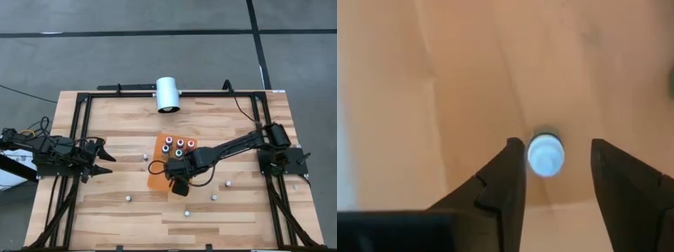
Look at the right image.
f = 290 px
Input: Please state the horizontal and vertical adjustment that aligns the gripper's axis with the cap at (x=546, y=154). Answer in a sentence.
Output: Move 0.005 m left and 0.001 m down.
